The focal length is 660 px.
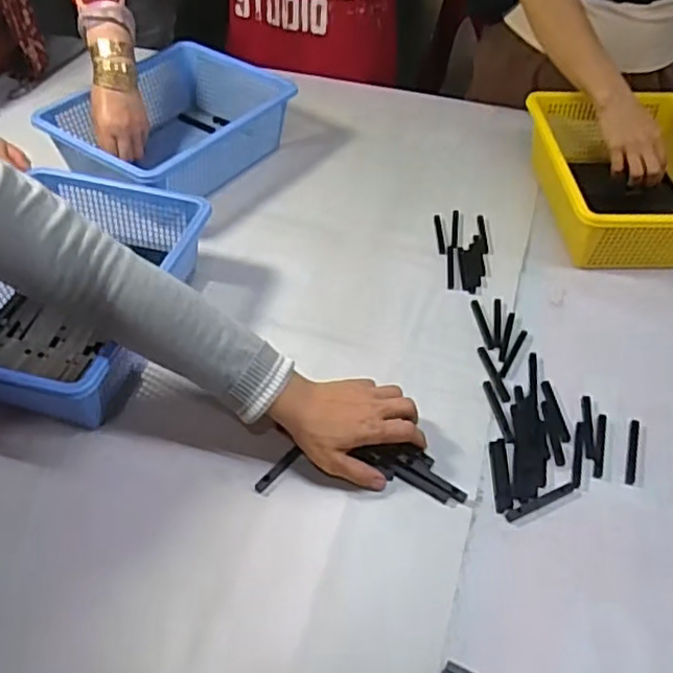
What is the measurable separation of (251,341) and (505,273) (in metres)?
0.394

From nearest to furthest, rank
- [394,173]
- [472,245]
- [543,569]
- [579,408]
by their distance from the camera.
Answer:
[543,569] → [579,408] → [472,245] → [394,173]

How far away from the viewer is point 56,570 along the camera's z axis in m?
0.577

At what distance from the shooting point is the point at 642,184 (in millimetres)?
940

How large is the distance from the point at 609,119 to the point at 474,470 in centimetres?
57.7

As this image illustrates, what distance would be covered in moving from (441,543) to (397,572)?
0.165 ft

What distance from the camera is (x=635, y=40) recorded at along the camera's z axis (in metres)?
1.028

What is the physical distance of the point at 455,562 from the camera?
0.588m

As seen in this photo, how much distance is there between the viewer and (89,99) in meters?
0.972

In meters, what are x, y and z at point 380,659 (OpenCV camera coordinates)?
(0.036, 0.261, 0.528)

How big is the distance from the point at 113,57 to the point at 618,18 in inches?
30.05

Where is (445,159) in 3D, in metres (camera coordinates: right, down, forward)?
(0.171, -0.278, 1.028)

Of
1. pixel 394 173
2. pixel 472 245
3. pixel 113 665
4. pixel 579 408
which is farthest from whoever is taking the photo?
pixel 394 173

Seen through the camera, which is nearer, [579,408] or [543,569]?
[543,569]

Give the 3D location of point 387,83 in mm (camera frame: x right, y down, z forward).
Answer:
(96, -479, 1239)

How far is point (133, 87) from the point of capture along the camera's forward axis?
3.128 feet

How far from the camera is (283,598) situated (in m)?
0.560

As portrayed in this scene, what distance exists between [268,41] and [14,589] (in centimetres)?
100.2

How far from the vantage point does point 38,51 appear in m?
1.190

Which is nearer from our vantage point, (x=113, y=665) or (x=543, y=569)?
(x=113, y=665)

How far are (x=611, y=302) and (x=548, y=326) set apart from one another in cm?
10.8

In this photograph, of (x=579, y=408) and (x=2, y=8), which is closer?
(x=579, y=408)

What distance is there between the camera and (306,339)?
76.8 centimetres
